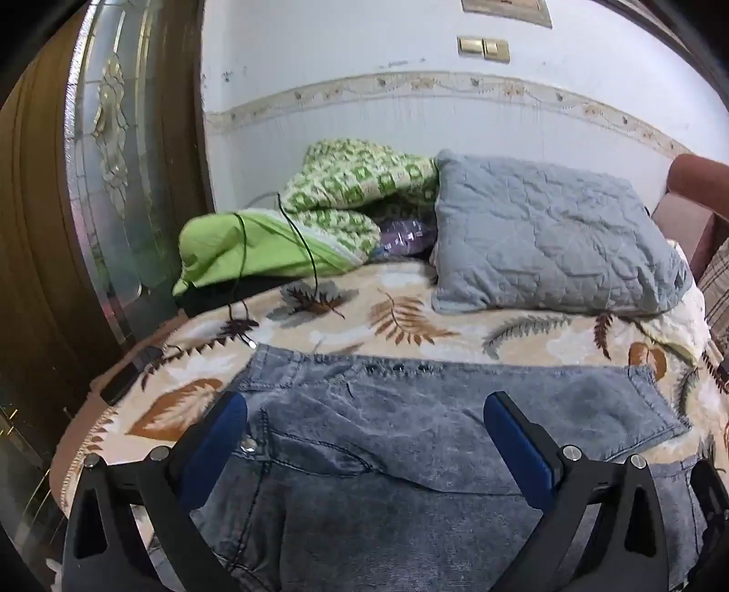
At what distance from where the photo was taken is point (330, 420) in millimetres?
234

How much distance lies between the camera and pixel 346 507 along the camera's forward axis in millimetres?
191

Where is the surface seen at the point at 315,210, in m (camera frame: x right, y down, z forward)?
(-0.104, -0.221, 0.566)

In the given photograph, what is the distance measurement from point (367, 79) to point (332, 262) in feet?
2.280

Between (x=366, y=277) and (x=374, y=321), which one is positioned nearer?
(x=374, y=321)

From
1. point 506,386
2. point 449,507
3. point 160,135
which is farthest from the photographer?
point 160,135

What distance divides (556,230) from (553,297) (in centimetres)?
13.5

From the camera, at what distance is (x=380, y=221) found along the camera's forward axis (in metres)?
0.716

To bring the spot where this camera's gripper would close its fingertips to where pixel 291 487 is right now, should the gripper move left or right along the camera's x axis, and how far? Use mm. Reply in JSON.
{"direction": "left", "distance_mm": 62}

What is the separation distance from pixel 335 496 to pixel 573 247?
0.549m

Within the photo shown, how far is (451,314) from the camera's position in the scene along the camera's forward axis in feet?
1.592

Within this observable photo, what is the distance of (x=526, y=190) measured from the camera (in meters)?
0.488

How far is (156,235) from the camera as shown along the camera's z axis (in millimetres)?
739

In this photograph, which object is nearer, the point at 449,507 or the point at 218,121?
the point at 449,507

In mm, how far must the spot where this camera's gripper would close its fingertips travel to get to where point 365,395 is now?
178

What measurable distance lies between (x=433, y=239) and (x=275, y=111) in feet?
2.500

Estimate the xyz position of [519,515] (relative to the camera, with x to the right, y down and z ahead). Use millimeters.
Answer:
(130, 169, 160)

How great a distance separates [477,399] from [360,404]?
0.145m

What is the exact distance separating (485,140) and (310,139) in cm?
59.4

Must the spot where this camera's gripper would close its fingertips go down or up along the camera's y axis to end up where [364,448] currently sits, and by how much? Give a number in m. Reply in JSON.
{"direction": "down", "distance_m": 0.078}

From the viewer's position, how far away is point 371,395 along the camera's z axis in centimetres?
30.1

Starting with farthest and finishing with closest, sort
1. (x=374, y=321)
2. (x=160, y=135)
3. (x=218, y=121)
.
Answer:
(x=218, y=121), (x=160, y=135), (x=374, y=321)

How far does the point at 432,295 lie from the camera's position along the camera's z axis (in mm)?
530

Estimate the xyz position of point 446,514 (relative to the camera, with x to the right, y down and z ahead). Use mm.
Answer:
(69, 167, 180)

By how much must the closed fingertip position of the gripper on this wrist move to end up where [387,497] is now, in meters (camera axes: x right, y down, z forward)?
(0.020, 0.118, 0.065)

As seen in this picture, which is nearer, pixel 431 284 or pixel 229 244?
pixel 229 244

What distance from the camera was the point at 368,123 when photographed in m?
0.770
